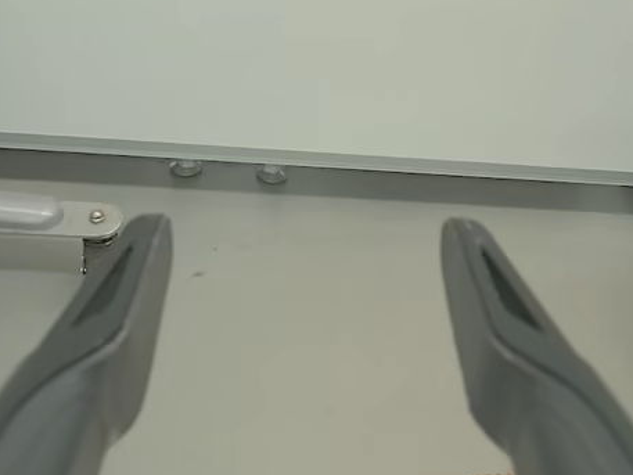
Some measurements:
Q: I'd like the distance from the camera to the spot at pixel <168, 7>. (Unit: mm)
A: approximately 608 millimetres
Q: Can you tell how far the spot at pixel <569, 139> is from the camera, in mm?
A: approximately 749 millimetres
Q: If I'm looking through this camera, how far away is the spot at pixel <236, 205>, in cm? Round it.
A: approximately 78 centimetres
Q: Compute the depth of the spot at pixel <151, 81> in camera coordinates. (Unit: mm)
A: approximately 659 millimetres
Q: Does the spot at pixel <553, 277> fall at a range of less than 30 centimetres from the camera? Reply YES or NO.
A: NO
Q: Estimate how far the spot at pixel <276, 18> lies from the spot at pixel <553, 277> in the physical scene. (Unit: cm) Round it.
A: approximately 41 centimetres
